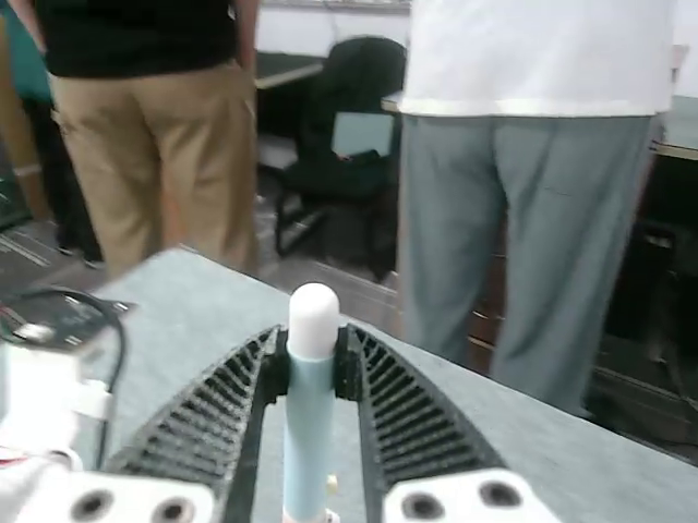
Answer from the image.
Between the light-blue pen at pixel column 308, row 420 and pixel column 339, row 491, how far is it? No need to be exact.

Roughly 310 mm

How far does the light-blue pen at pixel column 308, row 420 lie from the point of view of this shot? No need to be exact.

Roughly 137 mm

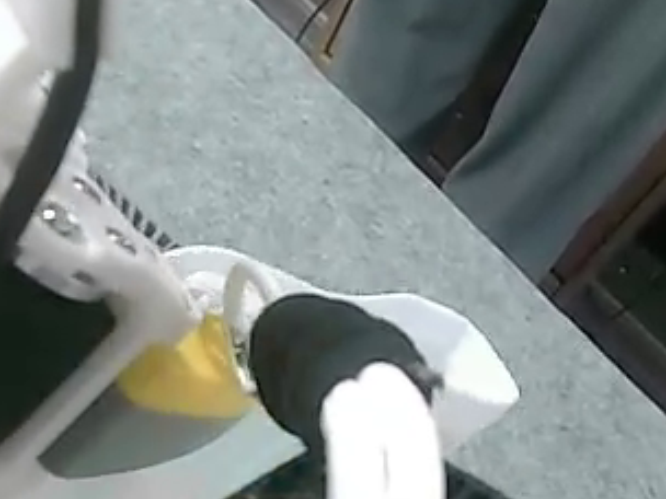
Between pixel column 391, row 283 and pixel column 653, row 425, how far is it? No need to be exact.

Roughly 174 mm

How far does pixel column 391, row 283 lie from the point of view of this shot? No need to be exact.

Roughly 556 mm

